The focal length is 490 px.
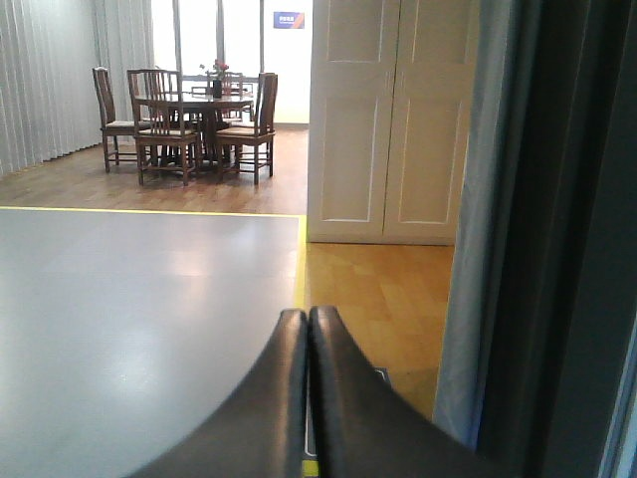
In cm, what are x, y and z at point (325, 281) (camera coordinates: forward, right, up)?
(242.9, 9.1, -30.7)

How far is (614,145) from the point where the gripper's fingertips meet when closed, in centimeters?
30.0

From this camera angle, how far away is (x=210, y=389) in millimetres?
1642

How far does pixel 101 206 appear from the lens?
3.71m

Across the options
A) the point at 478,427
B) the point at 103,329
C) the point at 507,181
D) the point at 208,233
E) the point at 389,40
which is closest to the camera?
the point at 507,181

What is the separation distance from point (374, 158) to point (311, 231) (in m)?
0.57

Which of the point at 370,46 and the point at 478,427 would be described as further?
the point at 370,46

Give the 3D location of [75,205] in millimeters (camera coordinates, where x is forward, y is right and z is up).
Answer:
(3763, -1764, 105)

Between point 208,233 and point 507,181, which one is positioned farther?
point 208,233

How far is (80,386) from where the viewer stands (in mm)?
1661

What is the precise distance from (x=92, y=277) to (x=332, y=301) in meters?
1.23

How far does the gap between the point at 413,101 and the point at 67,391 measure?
6.998 ft

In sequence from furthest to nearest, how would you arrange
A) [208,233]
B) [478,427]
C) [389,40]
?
1. [208,233]
2. [389,40]
3. [478,427]

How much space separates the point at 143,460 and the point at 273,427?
149.7cm

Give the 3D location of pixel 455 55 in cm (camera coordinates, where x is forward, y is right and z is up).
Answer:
(265.3, 79.1, 88.0)

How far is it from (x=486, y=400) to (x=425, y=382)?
1.610ft

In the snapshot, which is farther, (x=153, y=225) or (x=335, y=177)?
(x=153, y=225)

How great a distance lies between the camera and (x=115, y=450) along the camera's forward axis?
1.39m

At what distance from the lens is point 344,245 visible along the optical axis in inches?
114.45

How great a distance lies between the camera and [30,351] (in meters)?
1.86

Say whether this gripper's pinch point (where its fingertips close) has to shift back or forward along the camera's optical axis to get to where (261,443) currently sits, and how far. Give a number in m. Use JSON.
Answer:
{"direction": "back", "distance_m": 0.055}

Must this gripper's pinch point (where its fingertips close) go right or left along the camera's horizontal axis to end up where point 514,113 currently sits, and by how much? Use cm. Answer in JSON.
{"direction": "right", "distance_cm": 42.3}

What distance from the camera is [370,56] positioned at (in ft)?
8.71

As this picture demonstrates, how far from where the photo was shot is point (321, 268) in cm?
257.8

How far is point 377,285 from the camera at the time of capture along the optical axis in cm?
238.7

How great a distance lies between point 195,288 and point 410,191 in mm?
1342

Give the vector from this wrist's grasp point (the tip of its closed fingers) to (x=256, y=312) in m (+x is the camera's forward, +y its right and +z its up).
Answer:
(2.011, -0.222, -0.372)
